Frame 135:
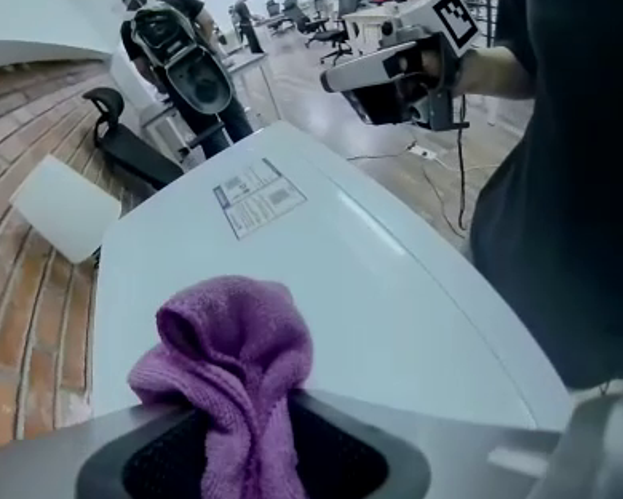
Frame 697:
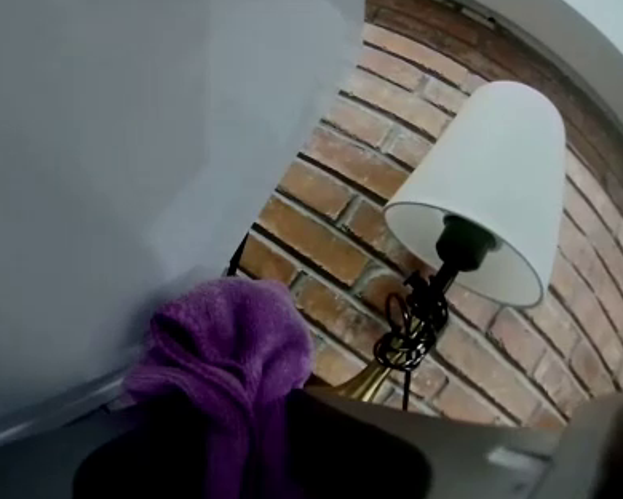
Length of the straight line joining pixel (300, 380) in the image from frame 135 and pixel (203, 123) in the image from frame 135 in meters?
The distance from pixel (300, 380) in the image from frame 135 to pixel (203, 123) in the image from frame 135 is 1.889 m.

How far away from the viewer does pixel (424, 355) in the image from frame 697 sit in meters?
The estimated depth of pixel (424, 355) in the image from frame 697 from the camera is 0.204 m.

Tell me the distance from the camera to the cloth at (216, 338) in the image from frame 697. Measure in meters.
The cloth at (216, 338) in the image from frame 697 lies at roughly 0.082 m from the camera.

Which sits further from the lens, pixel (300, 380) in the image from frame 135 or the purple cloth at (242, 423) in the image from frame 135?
Measured from the camera, the farther of the purple cloth at (242, 423) in the image from frame 135 and pixel (300, 380) in the image from frame 135 is pixel (300, 380) in the image from frame 135.

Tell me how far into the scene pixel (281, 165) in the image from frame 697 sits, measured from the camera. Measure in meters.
Relative to the camera, pixel (281, 165) in the image from frame 697 sits at a depth of 0.126 m.

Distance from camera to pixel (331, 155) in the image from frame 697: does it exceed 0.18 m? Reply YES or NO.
YES

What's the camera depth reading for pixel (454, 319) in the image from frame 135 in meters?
Pixel (454, 319) in the image from frame 135 is at a depth of 0.129 m.

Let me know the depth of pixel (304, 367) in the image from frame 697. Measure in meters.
The camera's distance to pixel (304, 367) in the image from frame 697 comes out to 0.096 m.

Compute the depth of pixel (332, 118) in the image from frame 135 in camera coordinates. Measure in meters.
The photo places pixel (332, 118) in the image from frame 135 at a depth of 2.302 m.

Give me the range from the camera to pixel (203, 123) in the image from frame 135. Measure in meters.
In camera coordinates, pixel (203, 123) in the image from frame 135 has a depth of 1.533 m.

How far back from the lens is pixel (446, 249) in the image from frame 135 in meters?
The estimated depth of pixel (446, 249) in the image from frame 135 from the camera is 0.155 m.

